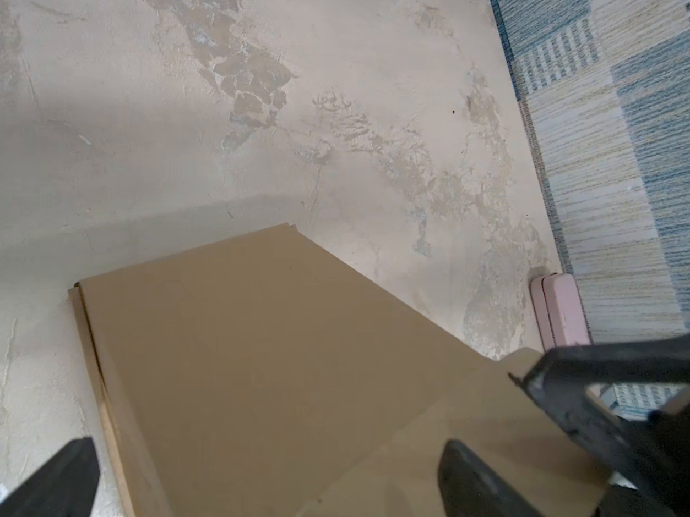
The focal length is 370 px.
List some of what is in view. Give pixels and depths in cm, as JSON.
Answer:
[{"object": "box", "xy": [262, 352], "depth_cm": 16.9}]

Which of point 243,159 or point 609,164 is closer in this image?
point 243,159

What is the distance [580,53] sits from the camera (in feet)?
2.093

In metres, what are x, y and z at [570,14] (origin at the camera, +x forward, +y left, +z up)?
(0.637, -0.331, 0.347)

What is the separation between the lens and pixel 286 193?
0.334 metres

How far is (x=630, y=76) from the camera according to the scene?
609 millimetres

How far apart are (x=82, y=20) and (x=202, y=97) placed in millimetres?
99

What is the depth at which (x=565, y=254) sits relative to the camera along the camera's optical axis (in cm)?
69.6

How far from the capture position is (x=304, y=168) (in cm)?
35.2

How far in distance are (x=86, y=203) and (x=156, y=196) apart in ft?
0.158

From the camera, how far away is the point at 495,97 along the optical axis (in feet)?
2.029

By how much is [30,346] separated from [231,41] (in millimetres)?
283

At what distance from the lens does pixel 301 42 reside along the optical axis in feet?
1.234

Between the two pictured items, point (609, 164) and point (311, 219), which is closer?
point (311, 219)

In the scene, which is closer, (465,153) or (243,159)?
(243,159)

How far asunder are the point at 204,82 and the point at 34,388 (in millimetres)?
249

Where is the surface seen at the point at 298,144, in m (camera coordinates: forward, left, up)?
(0.352, 0.047, 0.103)

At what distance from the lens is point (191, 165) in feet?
0.907
